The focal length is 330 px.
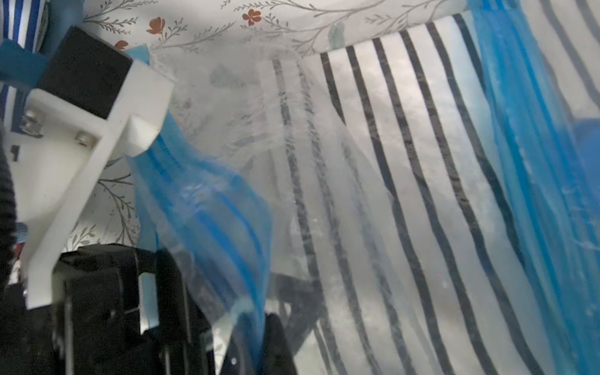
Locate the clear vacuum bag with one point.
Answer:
(238, 97)

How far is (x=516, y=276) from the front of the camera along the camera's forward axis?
17.9cm

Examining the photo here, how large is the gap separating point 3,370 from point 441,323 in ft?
0.571

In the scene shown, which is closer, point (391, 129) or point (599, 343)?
point (599, 343)

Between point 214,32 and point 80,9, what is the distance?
108mm

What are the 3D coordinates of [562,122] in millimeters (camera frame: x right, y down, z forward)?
(137, -33, 191)

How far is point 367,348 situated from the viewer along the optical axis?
0.599ft

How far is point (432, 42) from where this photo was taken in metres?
0.233

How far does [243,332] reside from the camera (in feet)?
0.289

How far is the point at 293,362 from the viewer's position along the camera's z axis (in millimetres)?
81

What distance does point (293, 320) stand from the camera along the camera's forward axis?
189 mm

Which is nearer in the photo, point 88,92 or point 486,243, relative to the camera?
point 88,92

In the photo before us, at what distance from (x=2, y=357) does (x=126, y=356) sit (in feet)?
0.101

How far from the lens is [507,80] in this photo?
196 mm

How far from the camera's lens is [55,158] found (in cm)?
10.4

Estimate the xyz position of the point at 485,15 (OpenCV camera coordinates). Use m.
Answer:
(0.120, -0.106, 0.222)

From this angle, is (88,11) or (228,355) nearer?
(228,355)
